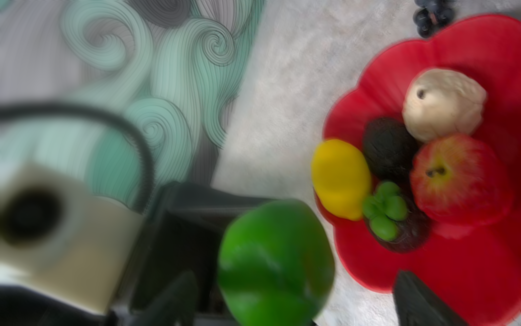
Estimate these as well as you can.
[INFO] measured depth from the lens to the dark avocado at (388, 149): 223 millimeters
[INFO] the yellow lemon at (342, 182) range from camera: 240 millimeters
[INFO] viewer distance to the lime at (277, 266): 81 millimeters
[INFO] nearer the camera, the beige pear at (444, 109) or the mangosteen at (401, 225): The beige pear
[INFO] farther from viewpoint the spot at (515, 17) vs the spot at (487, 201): The spot at (515, 17)
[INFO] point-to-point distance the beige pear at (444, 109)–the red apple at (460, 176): 52 millimeters
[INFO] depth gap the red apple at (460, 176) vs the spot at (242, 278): 69 millimeters
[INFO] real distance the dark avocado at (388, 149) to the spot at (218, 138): 605 millimeters
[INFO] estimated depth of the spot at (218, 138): 766 millimeters
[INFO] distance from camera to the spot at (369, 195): 239 millimeters
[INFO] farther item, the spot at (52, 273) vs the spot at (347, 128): The spot at (347, 128)
